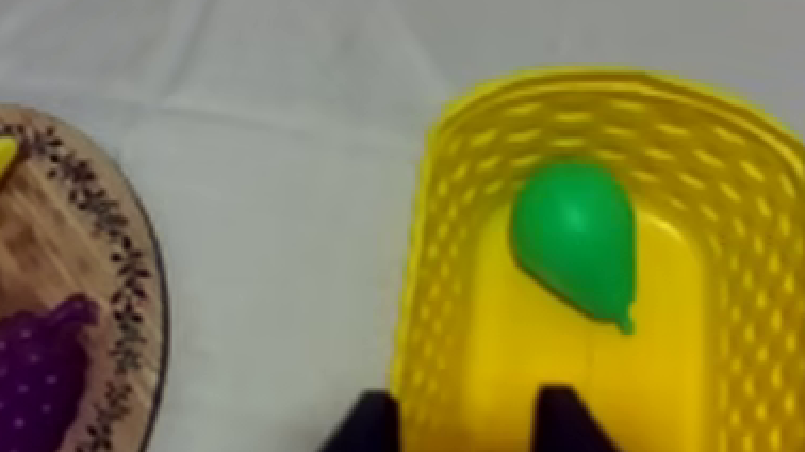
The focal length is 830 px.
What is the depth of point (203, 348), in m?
0.403
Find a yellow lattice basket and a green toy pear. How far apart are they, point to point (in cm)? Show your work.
Yellow lattice basket: at (774, 314), depth ≈ 37.1 cm
Green toy pear: at (573, 239), depth ≈ 38.9 cm
Difference across the image ≈ 10.0 cm
Depth difference = 38.9 - 37.1 = 1.8 cm
Distance = sqrt(difference across the image^2 + depth difference^2) = sqrt(10.0^2 + 1.8^2) = 10.2 cm
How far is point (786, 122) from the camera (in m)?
0.475
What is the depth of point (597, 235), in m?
0.390
